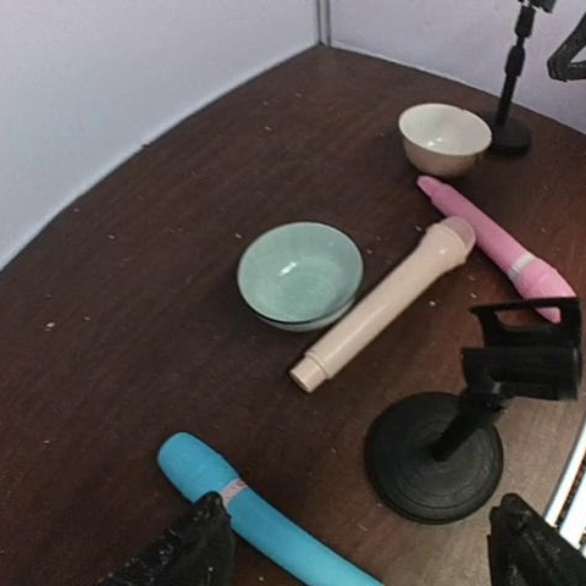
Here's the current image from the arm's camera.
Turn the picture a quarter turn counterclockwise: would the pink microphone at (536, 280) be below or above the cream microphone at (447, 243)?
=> above
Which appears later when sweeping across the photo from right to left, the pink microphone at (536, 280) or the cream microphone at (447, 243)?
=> the cream microphone
